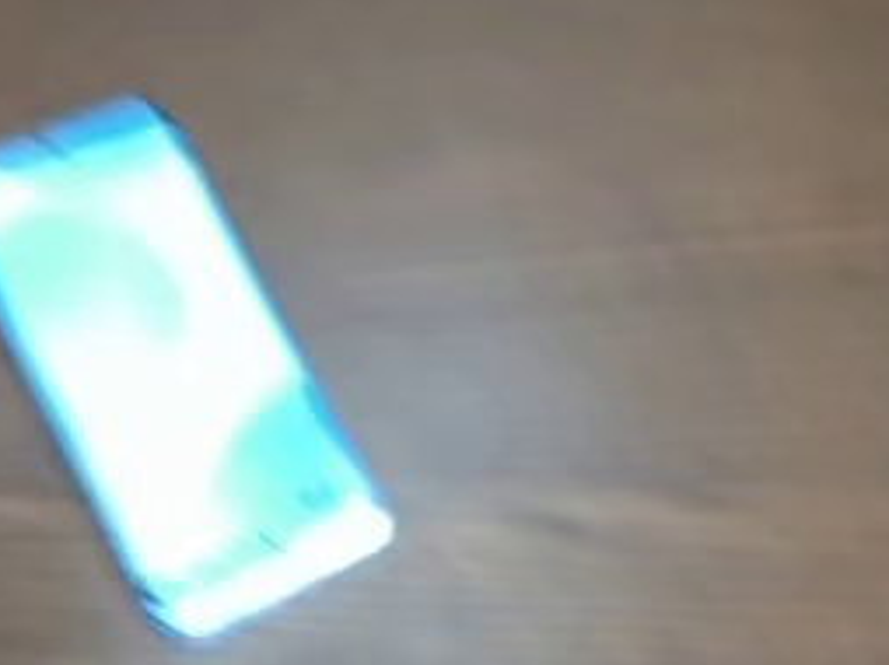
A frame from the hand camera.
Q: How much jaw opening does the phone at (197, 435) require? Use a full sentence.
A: To fit around the phone at (197, 435), the fingers should spread 0.07 m.
